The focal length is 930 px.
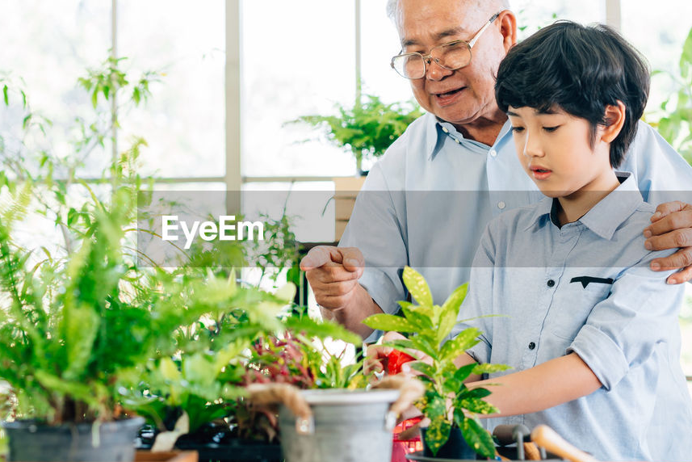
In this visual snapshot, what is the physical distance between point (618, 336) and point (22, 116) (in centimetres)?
270

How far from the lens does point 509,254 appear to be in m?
1.85

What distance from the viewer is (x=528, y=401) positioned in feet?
4.92

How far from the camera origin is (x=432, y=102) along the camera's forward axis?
224cm

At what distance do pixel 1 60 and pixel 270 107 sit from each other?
1074mm

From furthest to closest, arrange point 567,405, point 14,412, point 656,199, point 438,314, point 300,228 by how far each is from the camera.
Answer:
point 300,228 > point 656,199 > point 567,405 > point 438,314 > point 14,412

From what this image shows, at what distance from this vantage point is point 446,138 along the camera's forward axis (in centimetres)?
240

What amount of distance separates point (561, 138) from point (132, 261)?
1.08m

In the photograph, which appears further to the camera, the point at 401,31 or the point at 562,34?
the point at 401,31

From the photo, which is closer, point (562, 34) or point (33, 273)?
point (33, 273)

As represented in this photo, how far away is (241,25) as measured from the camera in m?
3.63

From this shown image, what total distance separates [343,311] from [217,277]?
1.08m

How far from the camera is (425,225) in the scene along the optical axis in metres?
2.34

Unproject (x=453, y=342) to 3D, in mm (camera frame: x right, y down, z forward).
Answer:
(135, 141, 1185)

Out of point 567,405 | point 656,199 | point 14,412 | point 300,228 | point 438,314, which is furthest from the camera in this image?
point 300,228

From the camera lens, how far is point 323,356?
3.83 feet

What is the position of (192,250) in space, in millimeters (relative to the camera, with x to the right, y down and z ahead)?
(-465, 60, 2802)

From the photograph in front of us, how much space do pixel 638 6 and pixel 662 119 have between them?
583 mm

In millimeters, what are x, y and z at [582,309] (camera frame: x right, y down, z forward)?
(412, 137, 1652)

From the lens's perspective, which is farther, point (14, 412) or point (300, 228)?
point (300, 228)

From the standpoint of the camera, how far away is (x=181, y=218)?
3470 millimetres

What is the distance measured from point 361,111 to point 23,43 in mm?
1432

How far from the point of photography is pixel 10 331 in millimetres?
921
